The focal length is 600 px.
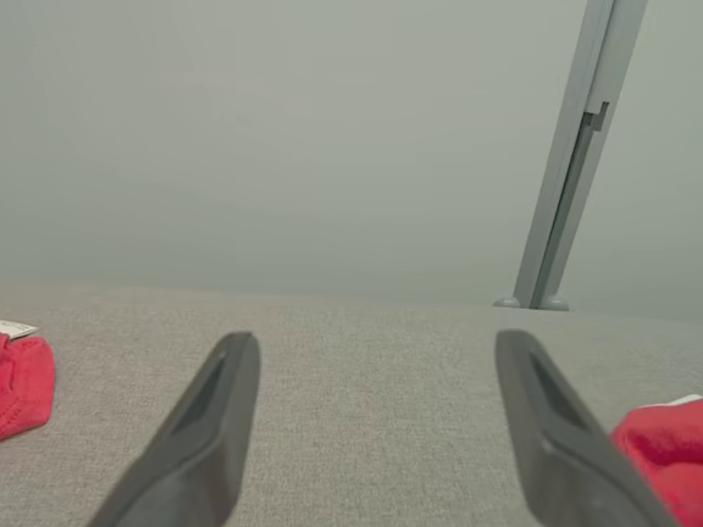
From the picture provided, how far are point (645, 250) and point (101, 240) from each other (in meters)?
0.686

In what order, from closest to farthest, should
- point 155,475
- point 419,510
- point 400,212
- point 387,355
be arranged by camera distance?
point 155,475, point 419,510, point 387,355, point 400,212

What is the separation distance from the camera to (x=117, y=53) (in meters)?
0.646

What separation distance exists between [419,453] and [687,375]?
0.225m

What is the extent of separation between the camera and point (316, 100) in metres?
0.674

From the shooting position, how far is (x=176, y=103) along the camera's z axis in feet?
2.193

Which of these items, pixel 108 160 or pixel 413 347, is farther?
pixel 108 160

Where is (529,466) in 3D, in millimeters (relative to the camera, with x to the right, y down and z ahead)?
(25, 29, 81)

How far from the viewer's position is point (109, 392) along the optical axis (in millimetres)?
322

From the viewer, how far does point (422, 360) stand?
0.381 metres

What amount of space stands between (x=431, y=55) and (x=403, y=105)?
0.060 m

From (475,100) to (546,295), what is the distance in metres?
0.284

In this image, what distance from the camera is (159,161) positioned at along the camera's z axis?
0.692 meters

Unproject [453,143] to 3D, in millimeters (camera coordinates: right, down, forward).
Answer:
(119, -139, 701)

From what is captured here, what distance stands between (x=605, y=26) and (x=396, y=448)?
0.577 metres

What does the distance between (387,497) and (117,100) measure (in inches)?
21.79

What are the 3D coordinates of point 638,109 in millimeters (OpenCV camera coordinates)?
(343, -185, 704)

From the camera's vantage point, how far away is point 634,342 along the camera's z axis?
440 mm

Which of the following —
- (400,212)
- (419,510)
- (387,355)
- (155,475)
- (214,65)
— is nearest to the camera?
(155,475)

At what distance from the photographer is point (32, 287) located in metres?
0.440

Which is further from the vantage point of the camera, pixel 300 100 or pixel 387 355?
pixel 300 100

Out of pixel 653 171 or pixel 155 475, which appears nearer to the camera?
pixel 155 475

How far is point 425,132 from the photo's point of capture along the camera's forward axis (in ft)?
2.280
